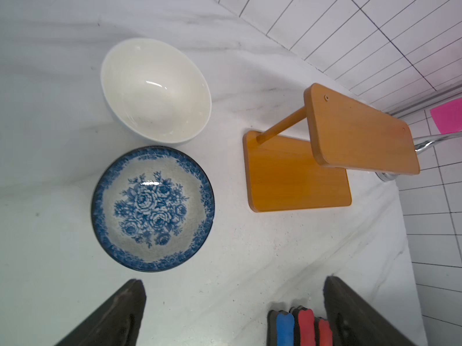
Q1. Please report the distance between the fingertips and the blue-patterned bowl at (153, 197). Report lengths in millimetres.
A1. 172

Q2. How far apart are the jaw tips and the white bowl at (155, 88)? Report lengths in millimetres.
A2. 259

